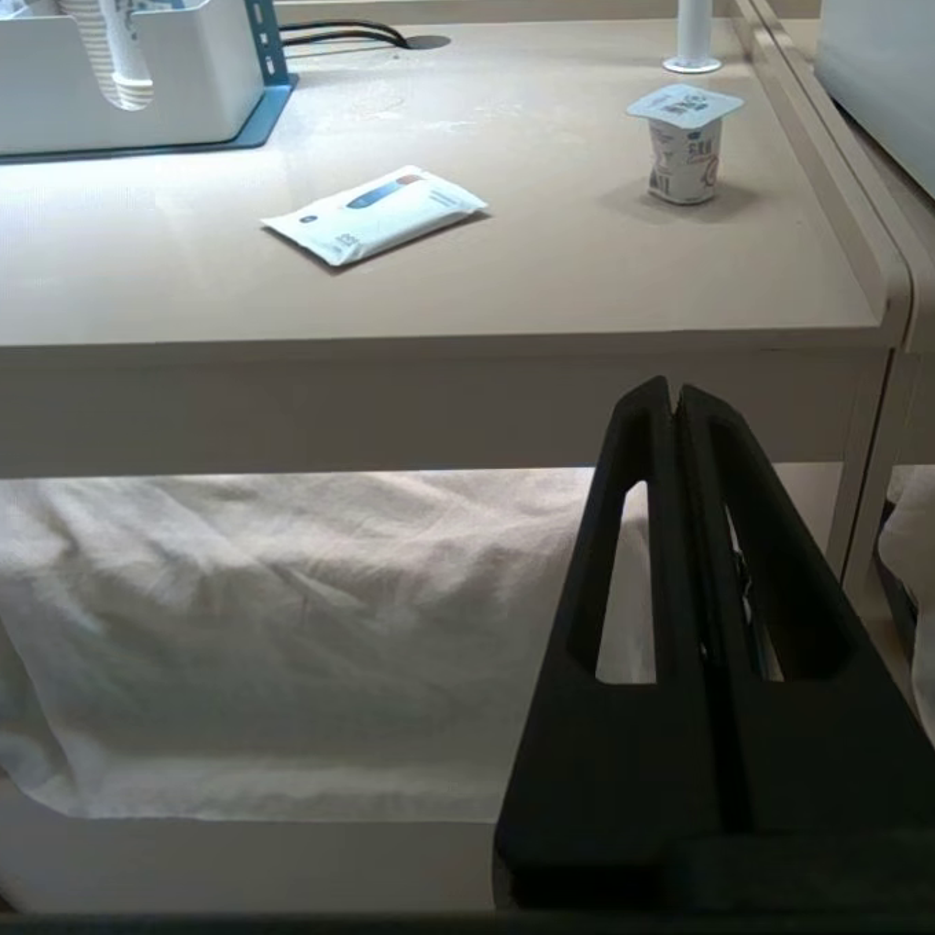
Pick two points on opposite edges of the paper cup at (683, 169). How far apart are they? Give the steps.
Real size ≈ 4.9 cm
Endpoints: (683, 204), (685, 130)
Apparent size = √((685 - 683)² + (204 - 130)²) = 74 px
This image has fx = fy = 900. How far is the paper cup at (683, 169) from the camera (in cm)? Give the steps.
Distance = focal length · real size / apparent size = 900 · 4.9 / 74 = 59.6 cm
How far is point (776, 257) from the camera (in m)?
0.554
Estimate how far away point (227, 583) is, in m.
0.804
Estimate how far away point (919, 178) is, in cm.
60.2
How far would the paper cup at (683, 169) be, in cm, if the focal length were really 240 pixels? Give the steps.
Distance = focal length · real size / apparent size = 240 · 4.9 / 74 = 15.9 cm
